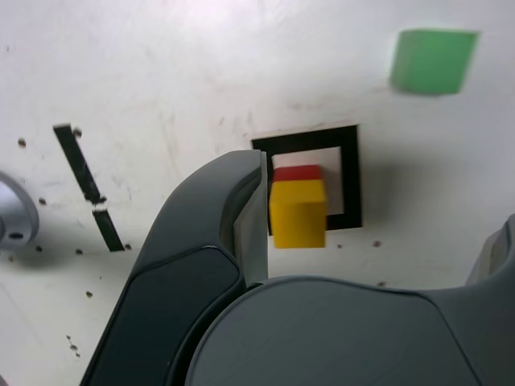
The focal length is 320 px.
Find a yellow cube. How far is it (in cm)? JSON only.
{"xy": [298, 204], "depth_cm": 24.0}
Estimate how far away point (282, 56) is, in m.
0.257
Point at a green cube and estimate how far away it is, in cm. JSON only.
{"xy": [431, 56], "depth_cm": 21.8}
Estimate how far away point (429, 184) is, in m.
0.291
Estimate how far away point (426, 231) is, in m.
0.312
